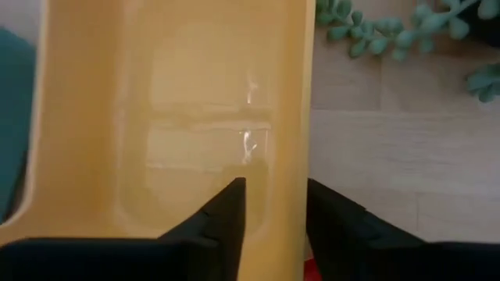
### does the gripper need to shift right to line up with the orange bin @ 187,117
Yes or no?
No.

